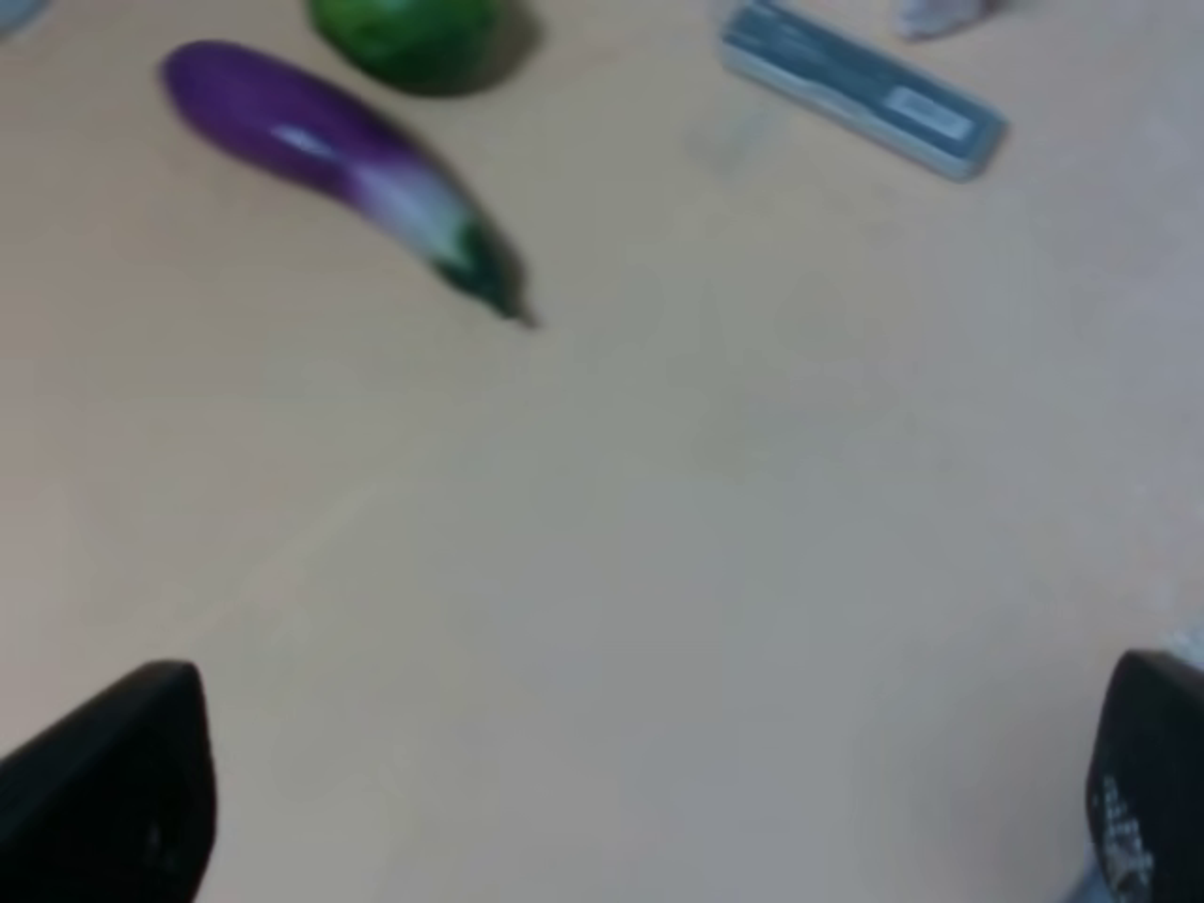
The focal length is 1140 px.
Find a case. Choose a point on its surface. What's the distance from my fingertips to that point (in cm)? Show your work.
Where the fingertips would meet: pixel (643, 736), depth ≈ 12.4 cm
Case: pixel (864, 91), depth ≈ 48.4 cm
Forward = object depth - fingertip depth = 48.4 - 12.4 = 36.0 cm
Right of the fingertips ≈ 10.3 cm
Down from the fingertips ≈ -18.5 cm
Straight-line distance = sqrt(forward^2 + right^2 + down^2) = sqrt(36.0^2 + 10.3^2 + (-18.5)^2) = 41.8 cm
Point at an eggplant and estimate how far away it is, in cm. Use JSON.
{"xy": [341, 158], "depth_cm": 47.1}
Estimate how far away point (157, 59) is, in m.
0.532
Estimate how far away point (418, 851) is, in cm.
41.8
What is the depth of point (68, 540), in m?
0.465
